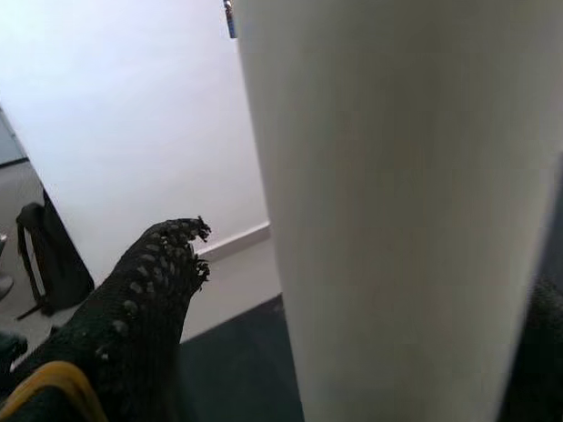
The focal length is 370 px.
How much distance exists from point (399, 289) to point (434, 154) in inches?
0.66

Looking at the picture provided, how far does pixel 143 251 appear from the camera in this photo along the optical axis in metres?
0.081

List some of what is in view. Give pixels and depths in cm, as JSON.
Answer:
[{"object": "leg", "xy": [405, 213], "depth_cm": 3.9}]

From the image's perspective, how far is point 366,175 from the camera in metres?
0.038

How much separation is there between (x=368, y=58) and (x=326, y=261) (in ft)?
0.082

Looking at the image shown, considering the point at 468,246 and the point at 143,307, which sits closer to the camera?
the point at 468,246

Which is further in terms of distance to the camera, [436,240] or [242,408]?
[242,408]

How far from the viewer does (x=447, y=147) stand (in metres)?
0.035

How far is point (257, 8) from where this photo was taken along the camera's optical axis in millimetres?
41

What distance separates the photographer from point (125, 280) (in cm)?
7.0

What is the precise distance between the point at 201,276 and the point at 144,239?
1.6 cm

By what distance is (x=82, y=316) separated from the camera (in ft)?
0.211

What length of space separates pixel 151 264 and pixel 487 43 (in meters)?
0.067

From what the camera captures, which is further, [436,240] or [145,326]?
[145,326]

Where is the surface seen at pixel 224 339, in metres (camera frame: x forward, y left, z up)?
(0.301, 0.047, -0.105)

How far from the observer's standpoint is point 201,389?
26.4 centimetres

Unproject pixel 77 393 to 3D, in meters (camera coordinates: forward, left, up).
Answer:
(0.058, 0.032, -0.029)

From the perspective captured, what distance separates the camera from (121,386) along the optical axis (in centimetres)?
6.2
